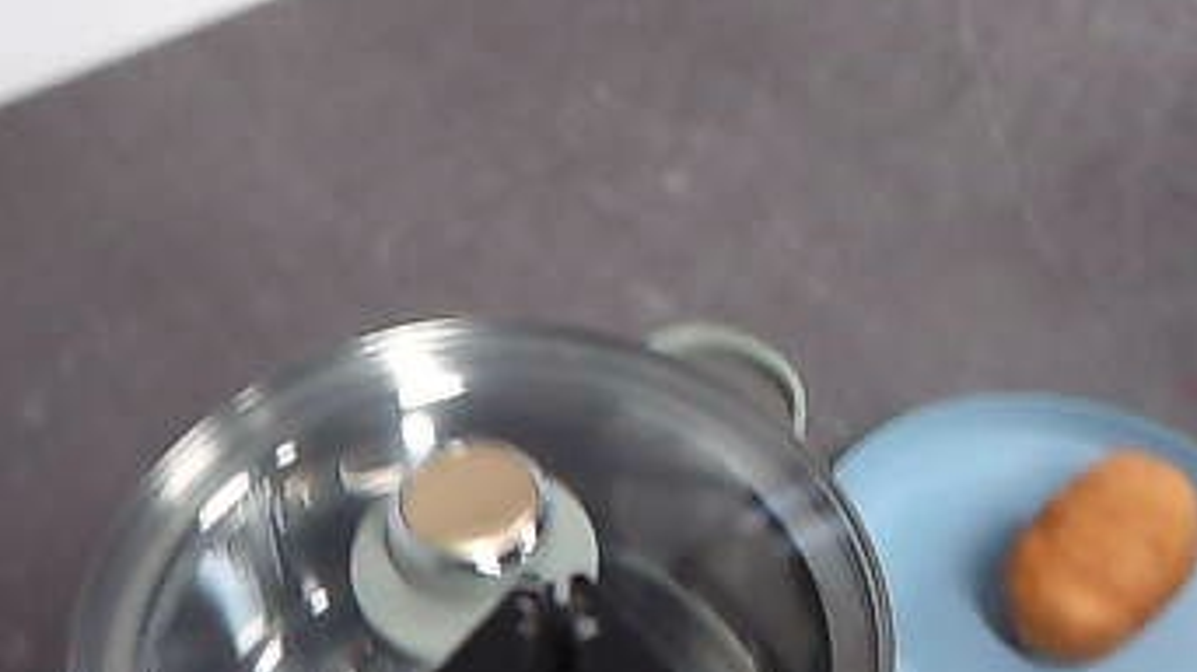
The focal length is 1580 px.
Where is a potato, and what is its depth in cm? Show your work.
Pixel: (1107, 551)
Edges: (1020, 642), (1186, 476)
Span in pixels = √((1186 − 1020)² + (642 − 476)²) = 235 px
Physical span ≈ 9.0 cm
Depth = focal length × physical span ÷ span in pixels = 1580 × 9.0 ÷ 235 = 60.5 cm
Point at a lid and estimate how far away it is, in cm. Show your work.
Pixel: (313, 547)
Edges: (75, 630), (866, 548)
Span in pixels = √((866 − 75)² + (630 − 548)²) = 795 px
Physical span ≈ 23.8 cm
Depth = focal length × physical span ÷ span in pixels = 1580 × 23.8 ÷ 795 = 47.3 cm
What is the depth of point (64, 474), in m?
0.689
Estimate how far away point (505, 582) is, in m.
0.423
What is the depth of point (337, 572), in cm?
52.3
